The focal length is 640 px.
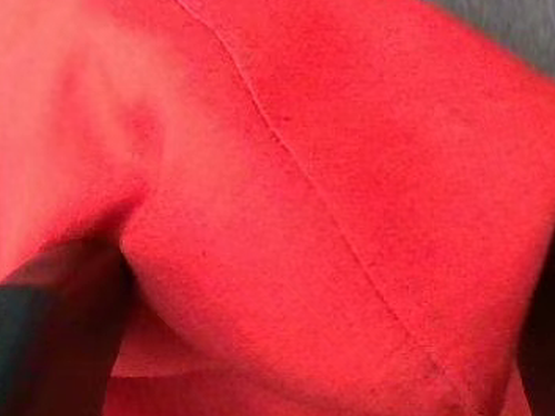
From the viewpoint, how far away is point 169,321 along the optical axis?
8.9cm

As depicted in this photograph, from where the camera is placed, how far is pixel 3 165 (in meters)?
0.119

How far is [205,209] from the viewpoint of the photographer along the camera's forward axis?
0.269ft

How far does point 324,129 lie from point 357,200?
11 millimetres

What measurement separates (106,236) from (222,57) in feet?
0.097

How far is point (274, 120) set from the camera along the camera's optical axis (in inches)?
3.18

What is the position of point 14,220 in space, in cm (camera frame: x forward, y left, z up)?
(10.7, 4.4, -0.2)

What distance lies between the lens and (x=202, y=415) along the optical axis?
10.6 cm

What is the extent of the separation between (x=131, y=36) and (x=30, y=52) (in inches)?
1.29

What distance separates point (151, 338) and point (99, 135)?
0.031m

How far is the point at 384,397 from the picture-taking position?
0.070 m

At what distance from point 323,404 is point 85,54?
0.065m

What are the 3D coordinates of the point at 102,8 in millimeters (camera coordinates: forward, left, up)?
(102, 27, 31)

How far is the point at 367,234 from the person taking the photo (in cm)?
7.3

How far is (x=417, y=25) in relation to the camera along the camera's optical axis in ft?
0.303

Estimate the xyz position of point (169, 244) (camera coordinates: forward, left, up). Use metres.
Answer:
(0.085, 0.014, -0.005)

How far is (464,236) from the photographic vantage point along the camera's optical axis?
73 millimetres

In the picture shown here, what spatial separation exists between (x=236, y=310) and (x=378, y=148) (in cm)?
2.6
